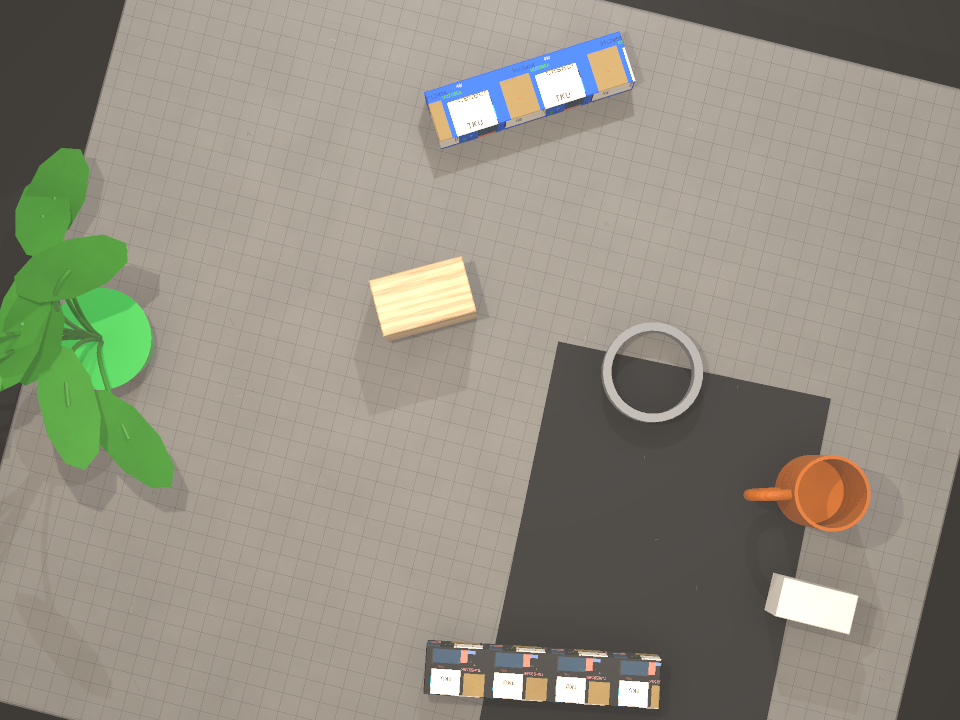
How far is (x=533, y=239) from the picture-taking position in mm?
1541

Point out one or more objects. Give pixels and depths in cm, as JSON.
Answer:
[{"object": "block", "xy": [423, 299], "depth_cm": 146.7}, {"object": "mug", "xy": [820, 492], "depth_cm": 152.1}]

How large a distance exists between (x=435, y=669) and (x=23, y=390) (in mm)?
461

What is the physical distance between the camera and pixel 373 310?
60.55 inches

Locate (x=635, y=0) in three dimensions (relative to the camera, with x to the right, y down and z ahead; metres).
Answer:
(0.210, -0.486, 2.233)

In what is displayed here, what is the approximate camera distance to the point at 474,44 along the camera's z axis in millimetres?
1551

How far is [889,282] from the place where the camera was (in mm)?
1538

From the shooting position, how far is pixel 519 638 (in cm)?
151.9

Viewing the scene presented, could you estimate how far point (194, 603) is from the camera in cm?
152.4

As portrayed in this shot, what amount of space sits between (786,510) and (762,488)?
0.095 feet

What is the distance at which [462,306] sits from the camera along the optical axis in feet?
4.810

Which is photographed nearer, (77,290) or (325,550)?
(77,290)

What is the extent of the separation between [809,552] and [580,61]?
1.634ft

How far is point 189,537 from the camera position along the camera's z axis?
60.12 inches

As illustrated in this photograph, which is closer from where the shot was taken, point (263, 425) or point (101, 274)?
point (101, 274)

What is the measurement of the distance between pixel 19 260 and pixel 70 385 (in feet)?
3.190

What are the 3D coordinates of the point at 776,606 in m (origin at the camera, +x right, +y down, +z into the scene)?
(0.263, 0.219, 1.467)
